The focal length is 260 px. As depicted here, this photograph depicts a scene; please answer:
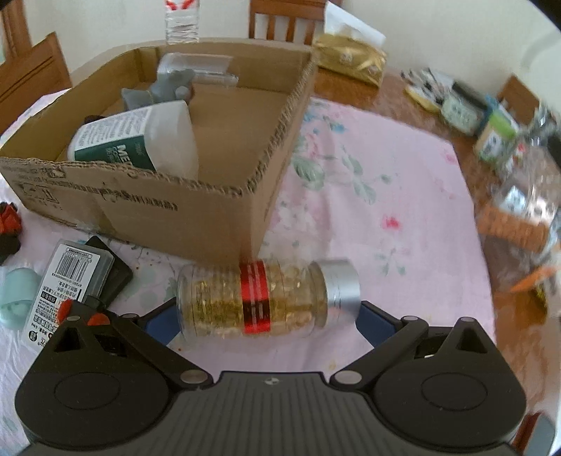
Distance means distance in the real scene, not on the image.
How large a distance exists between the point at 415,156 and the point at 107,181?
297 millimetres

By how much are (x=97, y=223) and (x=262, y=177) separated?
0.415 ft

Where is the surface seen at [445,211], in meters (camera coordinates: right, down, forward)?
(0.172, -0.029, 0.217)

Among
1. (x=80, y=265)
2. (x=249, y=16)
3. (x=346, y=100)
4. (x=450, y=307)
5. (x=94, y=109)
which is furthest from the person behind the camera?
(x=249, y=16)

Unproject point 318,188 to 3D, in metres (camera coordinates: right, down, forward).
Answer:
(0.040, -0.044, 0.215)

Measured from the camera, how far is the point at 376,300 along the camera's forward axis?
0.543 ft

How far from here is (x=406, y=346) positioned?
68 millimetres

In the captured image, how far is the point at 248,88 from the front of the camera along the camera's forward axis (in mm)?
289

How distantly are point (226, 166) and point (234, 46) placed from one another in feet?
0.57

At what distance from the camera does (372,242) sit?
0.623ft

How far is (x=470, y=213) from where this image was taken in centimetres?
22.0

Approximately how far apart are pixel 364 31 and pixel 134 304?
1.488ft

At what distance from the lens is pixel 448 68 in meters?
0.83

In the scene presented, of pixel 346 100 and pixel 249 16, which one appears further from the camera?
pixel 249 16

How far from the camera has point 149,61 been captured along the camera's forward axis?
266mm

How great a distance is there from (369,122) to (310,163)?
0.414 ft

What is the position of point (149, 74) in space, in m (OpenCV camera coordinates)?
(-0.173, -0.235, 0.283)

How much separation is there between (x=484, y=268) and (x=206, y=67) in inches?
13.95

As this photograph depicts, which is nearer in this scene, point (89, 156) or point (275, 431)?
point (275, 431)

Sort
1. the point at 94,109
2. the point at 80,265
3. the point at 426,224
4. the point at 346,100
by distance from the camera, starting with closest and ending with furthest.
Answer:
the point at 80,265, the point at 426,224, the point at 94,109, the point at 346,100

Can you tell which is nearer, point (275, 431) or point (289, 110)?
point (275, 431)

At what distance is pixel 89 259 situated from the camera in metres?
0.14

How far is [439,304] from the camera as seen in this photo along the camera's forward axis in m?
0.17
